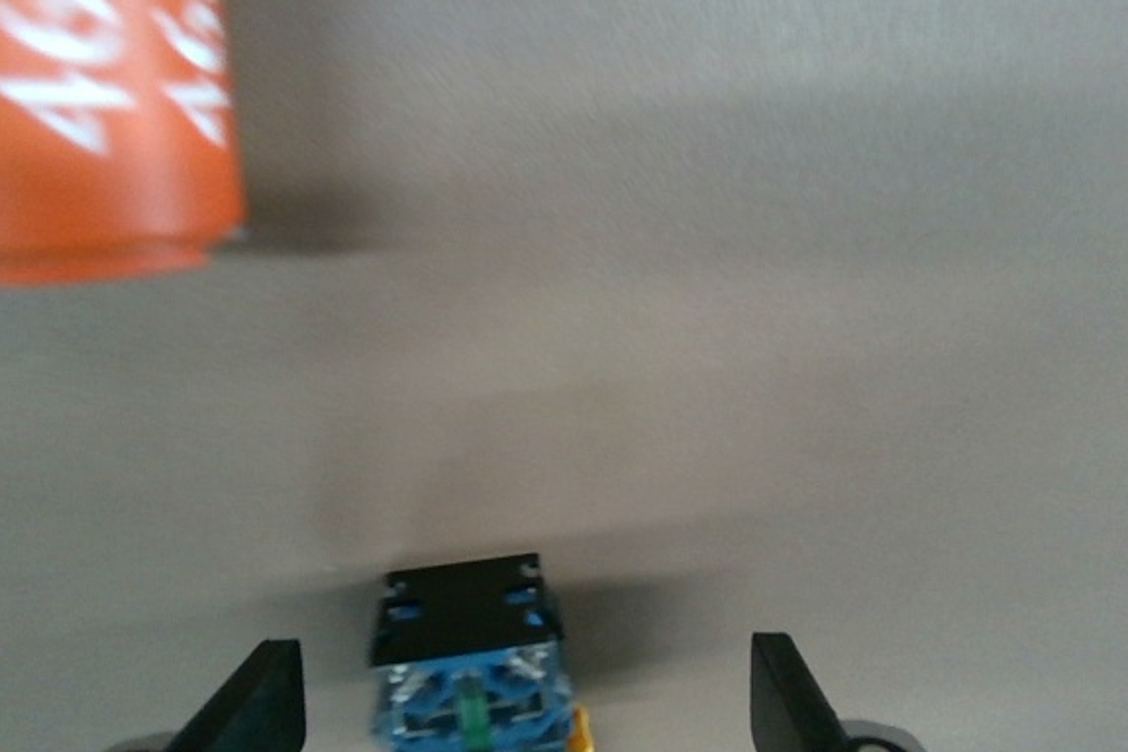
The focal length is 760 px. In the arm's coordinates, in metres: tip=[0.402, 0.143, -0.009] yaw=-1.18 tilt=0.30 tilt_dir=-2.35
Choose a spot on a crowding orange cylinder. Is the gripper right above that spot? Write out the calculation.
Crowding orange cylinder: pixel (85, 85)
Where the gripper would land: (531, 653)
Gap right in the image ≈ -0.049 m
Gap up in the image ≈ 0.117 m
Image right, in the arm's axes = (cos(yaw), sin(yaw)) = (cos(-1.18), sin(-1.18)) = (0.381, -0.925)
Image up, in the arm's axes = (-sin(yaw), cos(yaw)) = (0.925, 0.381)
Move = gap right · image right + gap up · image up = -0.049 · (0.381, -0.925) + 0.117 · (0.925, 0.381) = (0.090, 0.090) m
New position = tip + move = (0.402, 0.143) + (0.090, 0.090) = (0.492, 0.233) m
Length of the move = √(0.090² + 0.090²) = 0.127 m
Lined up (within 0.02 m)? 0.127 ≥ 0.02, so no
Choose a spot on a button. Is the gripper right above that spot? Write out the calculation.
Button: pixel (473, 711)
Where the gripper would land: (531, 653)
Gap right in the image ≈ -0.012 m
Gap up in the image ≈ 0.008 m, after correcting for the viewing angle (in raw pixels, the point is below the landing spot)
Image right, in the arm's axes = (cos(yaw), sin(yaw)) = (cos(-1.18), sin(-1.18)) = (0.381, -0.925)
Image up, in the arm's axes = (-sin(yaw), cos(yaw)) = (0.925, 0.381)
Move = gap right · image right + gap up · image up = -0.012 · (0.381, -0.925) + 0.008 · (0.925, 0.381) = (0.003, 0.014) m
New position = tip + move = (0.402, 0.143) + (0.003, 0.014) = (0.405, 0.157) m
Length of the move = √(0.003² + 0.014²) = 0.014 m
Lined up (within 0.02 m)? 0.014 < 0.02, so yes
